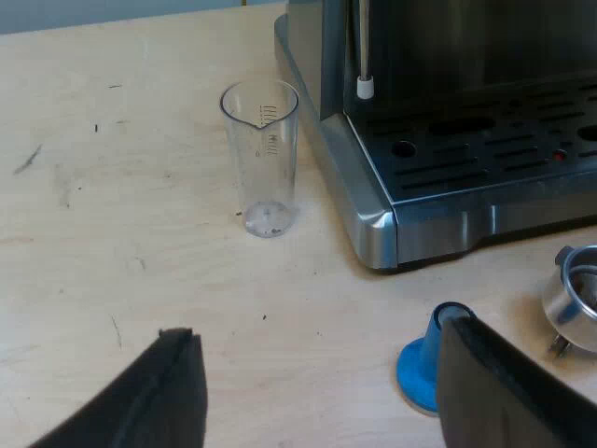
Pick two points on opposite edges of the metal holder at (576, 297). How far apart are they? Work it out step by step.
Actual size ≈ 5.8 cm
Opposite edges: (569, 246), (569, 343)
Apparent size = 343 − 246 = 97 px
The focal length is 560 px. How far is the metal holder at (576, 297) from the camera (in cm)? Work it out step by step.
Depth = focal length × actual size / apparent size = 560 × 5.8 / 97 = 33.5 cm
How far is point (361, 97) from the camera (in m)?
0.435
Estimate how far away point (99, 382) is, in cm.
36.1
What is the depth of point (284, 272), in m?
0.420
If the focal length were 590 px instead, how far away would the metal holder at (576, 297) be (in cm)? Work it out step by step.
Depth = focal length × actual size / apparent size = 590 × 5.8 / 97 = 35.3 cm
